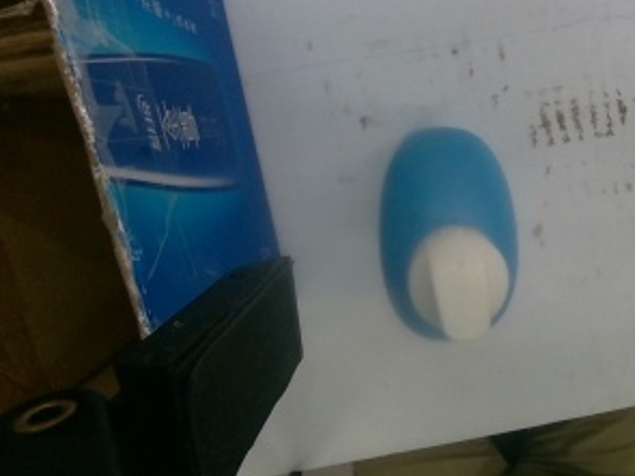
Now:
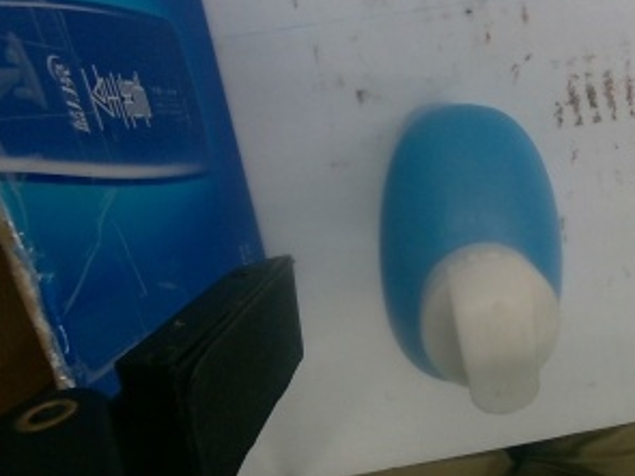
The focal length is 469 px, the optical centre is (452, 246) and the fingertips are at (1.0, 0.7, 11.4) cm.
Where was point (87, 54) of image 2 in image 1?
[159, 93]
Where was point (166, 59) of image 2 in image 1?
[209, 94]
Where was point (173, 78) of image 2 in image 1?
[213, 109]
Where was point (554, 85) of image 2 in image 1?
[528, 111]
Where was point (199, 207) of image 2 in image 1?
[232, 213]
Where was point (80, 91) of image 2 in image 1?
[155, 120]
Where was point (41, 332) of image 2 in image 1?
[132, 294]
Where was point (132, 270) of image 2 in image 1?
[187, 256]
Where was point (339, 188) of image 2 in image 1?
[345, 200]
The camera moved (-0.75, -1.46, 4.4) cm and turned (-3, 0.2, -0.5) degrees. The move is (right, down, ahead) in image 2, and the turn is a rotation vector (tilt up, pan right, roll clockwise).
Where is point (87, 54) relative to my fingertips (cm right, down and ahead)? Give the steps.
Same point in image 1: (159, 93)
Lens distortion: small
Without the rotation = (159, 93) rotated by (3, -0.2, 0.5) degrees = (153, 62)
Parallax in x = 153 − 87 = 66 px
Pixels from centre = 153 − 452 = -299 px
Depth = (focal length × move right − pixels from centre × move ahead) / parallax = (469 × (-0.75) − (-299) × 4.4) / 66 = (-351.75 − (-1315.6)) / 66 = 963.85 / 66 = 14.6 cm
Right of the camera ≈ -11.5 cm
Down from the camera ≈ -6.1 cm
From the fingertips = (right, down, depth) − fingertips = (-11.5, -6.1, 14.6) − (1.0, 0.7, 11.4) = (-12.5, -6.8, 3.2) cm
Between the fingers? no
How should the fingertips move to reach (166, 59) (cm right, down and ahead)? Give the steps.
Same point in image 1: (209, 94)
Lens distortion: small
Without the rotation = (209, 94) rotated by (3, -0.2, 0.5) degrees = (204, 64)
Parallax in x = 204 − 166 = 38 px
Pixels from centre = 204 − 452 = -248 px
Depth = (focal length × move right − pixels from centre × move ahead) / parallax = (469 × (-0.75) − (-248) × 4.4) / 38 = (-351.75 − (-1091.2)) / 38 = 739.45 / 38 = 19.5 cm
Right of the camera ≈ -12.1 cm
Down from the camera ≈ -7.8 cm
From the fingertips = (right, down, depth) − fingertips = (-12.1, -7.8, 19.5) − (1.0, 0.7, 11.4) = (-13.1, -8.5, 8.1) cm
Between the fingers? no
